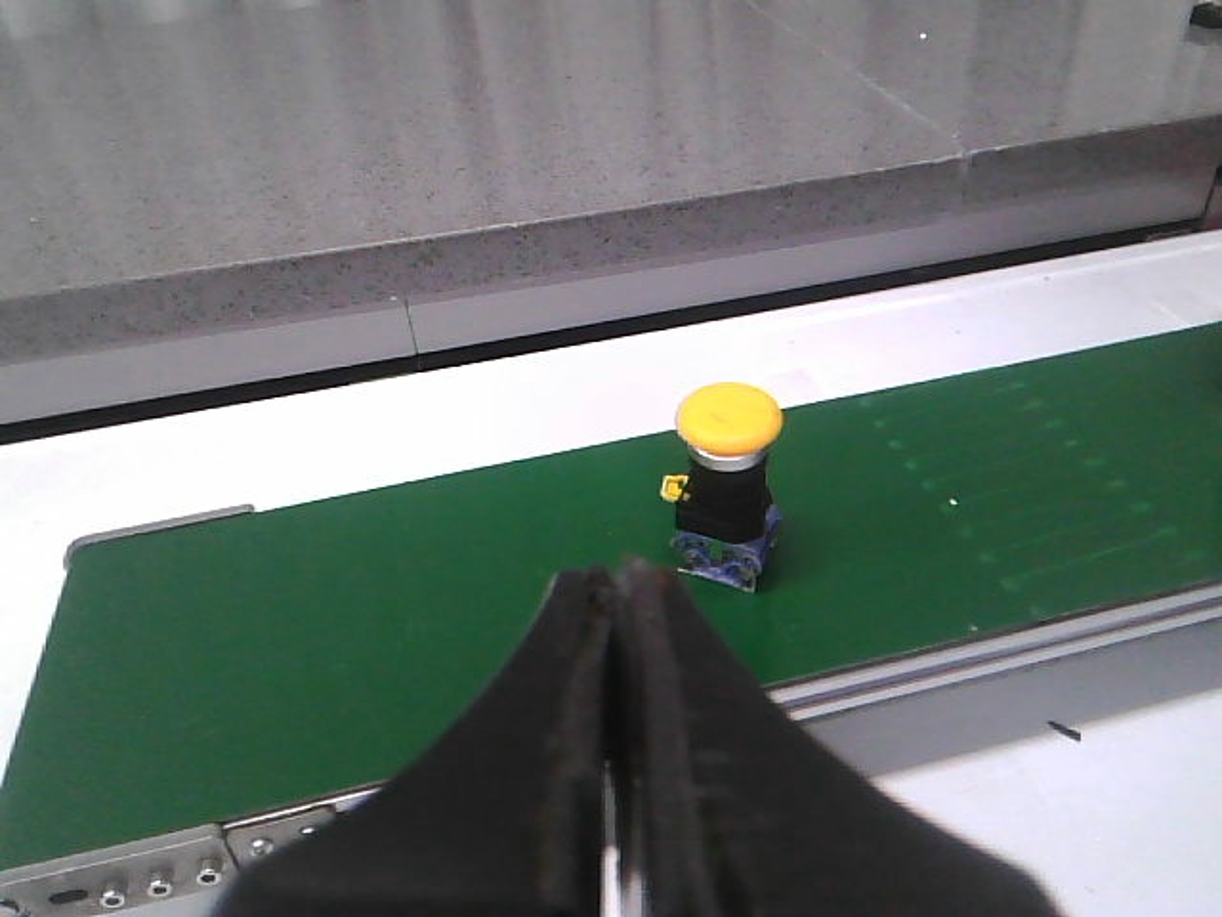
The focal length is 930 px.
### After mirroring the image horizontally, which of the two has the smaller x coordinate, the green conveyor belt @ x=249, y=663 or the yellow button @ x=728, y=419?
the yellow button

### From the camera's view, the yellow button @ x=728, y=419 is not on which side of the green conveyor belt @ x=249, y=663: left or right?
left

